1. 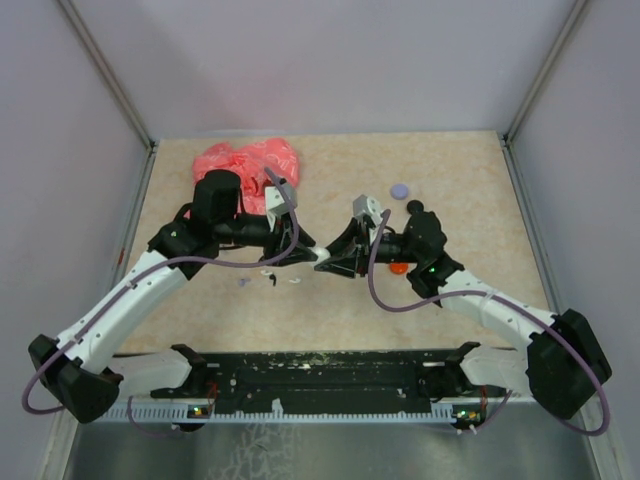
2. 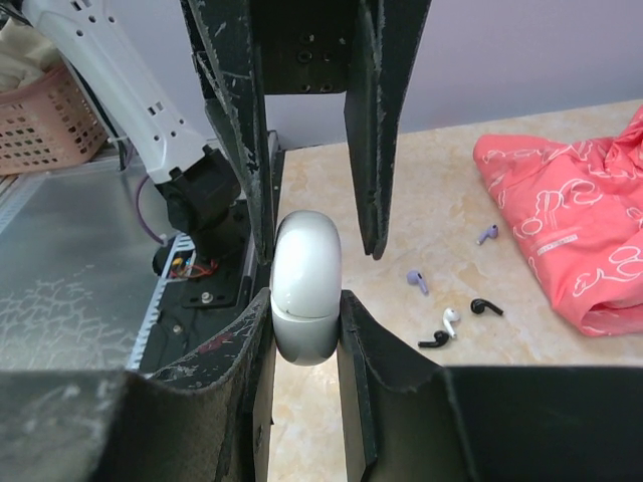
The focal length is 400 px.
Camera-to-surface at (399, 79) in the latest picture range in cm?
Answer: Looks like 11.3 centimetres.
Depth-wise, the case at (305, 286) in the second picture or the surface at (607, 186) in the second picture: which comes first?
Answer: the case at (305, 286) in the second picture
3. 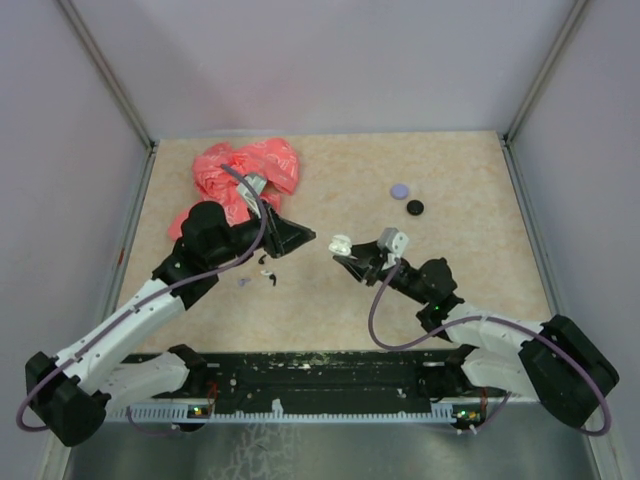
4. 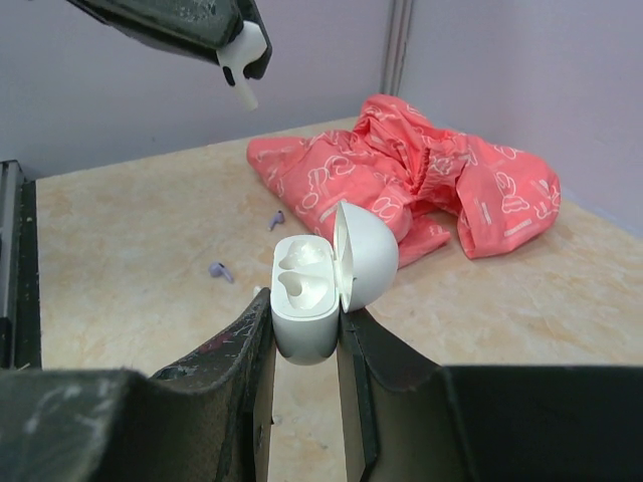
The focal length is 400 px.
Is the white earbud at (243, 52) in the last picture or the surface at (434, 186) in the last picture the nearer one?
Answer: The white earbud at (243, 52) in the last picture is closer.
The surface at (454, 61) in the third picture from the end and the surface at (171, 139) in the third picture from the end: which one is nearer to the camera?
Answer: The surface at (171, 139) in the third picture from the end is nearer the lens.
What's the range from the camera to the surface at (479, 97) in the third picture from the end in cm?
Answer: The depth is 70.8 centimetres.
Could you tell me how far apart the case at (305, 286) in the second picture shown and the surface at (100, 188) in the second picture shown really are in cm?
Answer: approx 74.0 centimetres
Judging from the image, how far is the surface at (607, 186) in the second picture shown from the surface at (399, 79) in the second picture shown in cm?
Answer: It comes to 41.1 centimetres.
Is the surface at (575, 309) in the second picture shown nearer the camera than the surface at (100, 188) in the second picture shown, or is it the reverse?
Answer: Should be the surface at (575, 309) in the second picture shown.
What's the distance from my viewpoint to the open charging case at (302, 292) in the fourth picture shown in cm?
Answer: 11.8 centimetres.
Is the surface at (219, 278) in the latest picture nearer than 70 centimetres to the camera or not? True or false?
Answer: true
